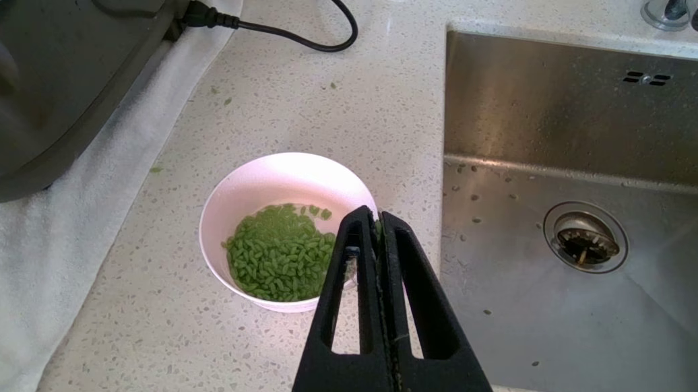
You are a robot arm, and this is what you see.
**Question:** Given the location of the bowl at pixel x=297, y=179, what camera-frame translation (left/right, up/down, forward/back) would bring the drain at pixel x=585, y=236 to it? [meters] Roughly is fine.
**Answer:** left by 0.35, up by 0.04 and back by 0.24

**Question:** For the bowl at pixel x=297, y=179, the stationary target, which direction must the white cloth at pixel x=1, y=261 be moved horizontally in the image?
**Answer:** right

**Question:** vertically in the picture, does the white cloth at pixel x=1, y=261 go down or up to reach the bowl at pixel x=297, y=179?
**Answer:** up

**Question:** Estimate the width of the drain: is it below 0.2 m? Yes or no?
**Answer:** yes

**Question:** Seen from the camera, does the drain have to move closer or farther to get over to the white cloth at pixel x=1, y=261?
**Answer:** closer

